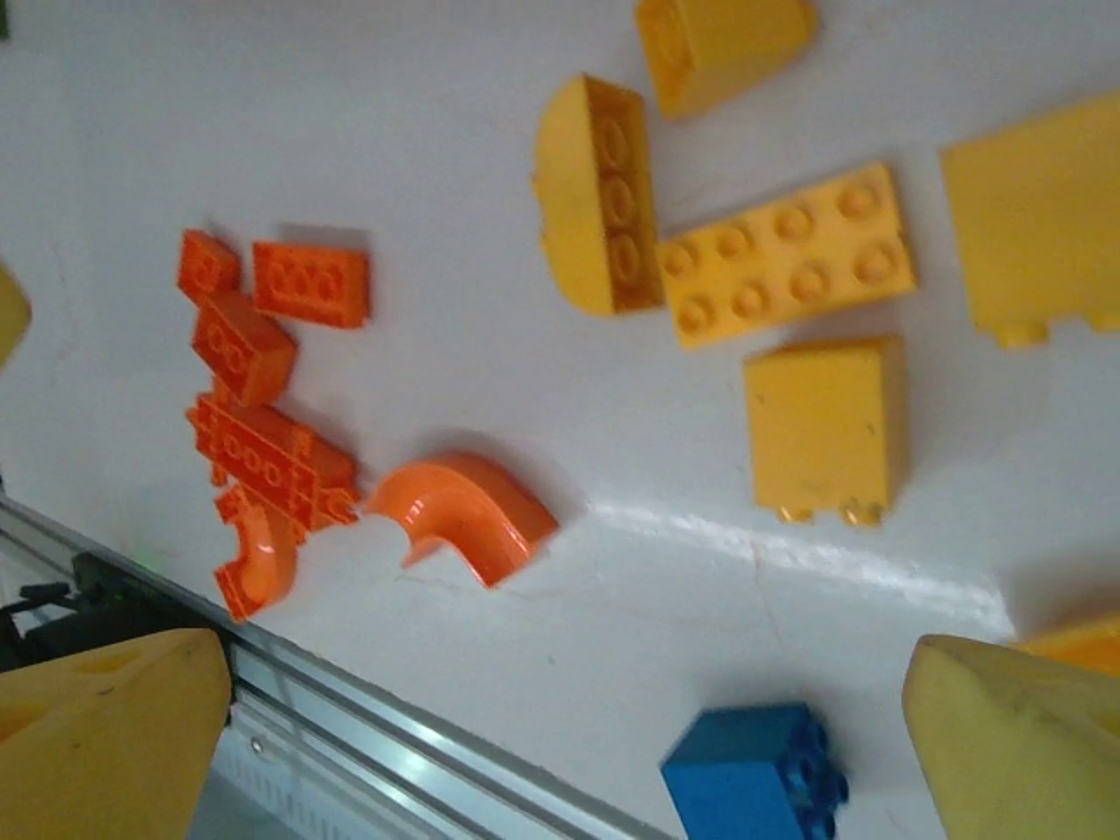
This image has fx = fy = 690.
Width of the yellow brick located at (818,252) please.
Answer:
approx. 31 mm
